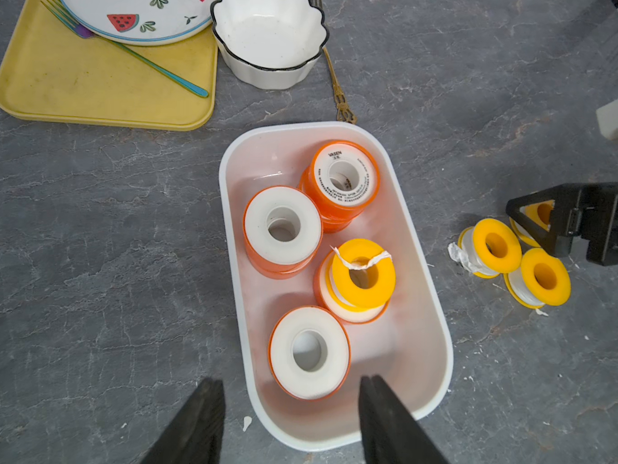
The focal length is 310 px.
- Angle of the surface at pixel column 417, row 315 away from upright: 8°
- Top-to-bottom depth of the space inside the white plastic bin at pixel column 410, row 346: 6.3 centimeters
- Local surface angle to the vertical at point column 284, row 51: 88°
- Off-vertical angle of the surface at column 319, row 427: 10°
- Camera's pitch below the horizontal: 68°
